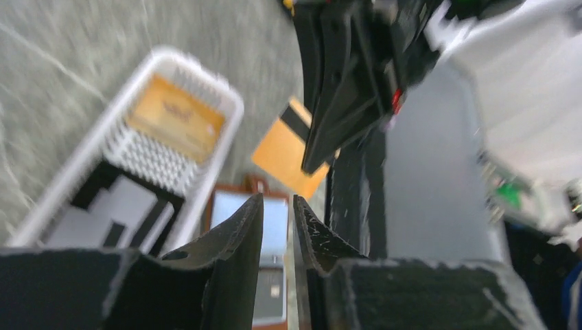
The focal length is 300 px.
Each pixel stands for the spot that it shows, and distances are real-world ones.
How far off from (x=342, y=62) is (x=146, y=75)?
191mm

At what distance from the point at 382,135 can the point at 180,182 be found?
37.6cm

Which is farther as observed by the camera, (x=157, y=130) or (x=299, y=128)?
(x=157, y=130)

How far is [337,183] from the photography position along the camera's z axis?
44.2cm

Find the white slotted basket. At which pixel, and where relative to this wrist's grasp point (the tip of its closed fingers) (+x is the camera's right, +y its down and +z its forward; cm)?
(206, 85), offset (-8.4, -10.5, 17.0)

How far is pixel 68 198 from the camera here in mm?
237

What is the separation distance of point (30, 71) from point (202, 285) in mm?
322

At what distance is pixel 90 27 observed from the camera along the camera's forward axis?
0.302m

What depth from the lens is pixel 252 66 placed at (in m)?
0.414

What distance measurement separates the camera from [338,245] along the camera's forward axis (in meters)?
0.085

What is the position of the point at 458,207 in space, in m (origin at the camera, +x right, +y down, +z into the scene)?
(0.365, 0.089, 0.638)

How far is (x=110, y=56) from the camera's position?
1.004 ft

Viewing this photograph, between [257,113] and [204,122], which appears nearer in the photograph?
[204,122]

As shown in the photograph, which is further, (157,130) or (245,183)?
(245,183)

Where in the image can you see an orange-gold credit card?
(288, 147)

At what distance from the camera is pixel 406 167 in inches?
22.07

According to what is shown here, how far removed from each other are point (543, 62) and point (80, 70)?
1.526 metres

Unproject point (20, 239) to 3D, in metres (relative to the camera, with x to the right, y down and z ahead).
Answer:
(-0.182, 0.049, 0.198)

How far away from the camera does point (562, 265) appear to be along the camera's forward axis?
0.941 meters
